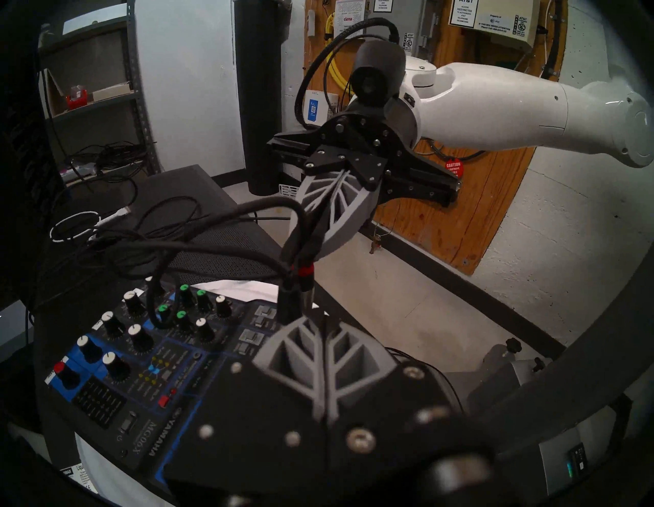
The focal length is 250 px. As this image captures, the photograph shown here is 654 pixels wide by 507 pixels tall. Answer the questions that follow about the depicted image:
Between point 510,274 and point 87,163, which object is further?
point 87,163

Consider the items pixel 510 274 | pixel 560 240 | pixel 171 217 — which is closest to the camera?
pixel 171 217

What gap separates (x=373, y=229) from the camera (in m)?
1.41

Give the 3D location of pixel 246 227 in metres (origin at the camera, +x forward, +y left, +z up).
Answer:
(0.377, 0.122, 0.037)

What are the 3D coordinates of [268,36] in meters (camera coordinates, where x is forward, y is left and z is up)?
(1.233, 0.328, 1.219)

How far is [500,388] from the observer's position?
565 mm

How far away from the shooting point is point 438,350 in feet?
3.12

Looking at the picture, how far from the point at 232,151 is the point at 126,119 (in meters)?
0.72

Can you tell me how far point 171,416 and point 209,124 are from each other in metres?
1.85

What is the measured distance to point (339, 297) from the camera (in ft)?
3.73

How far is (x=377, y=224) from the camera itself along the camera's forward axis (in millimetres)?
1371

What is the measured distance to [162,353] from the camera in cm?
16.2

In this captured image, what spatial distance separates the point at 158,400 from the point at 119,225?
13.76 inches

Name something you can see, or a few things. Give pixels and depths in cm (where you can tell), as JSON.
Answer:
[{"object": "small black-and-blue audio mixer", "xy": [148, 357], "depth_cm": 15.8}, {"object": "aux cable", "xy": [300, 280]}]

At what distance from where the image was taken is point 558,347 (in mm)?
856

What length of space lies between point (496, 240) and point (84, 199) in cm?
126.8

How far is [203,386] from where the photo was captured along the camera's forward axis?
0.14 meters

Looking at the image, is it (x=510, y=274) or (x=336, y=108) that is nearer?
(x=510, y=274)
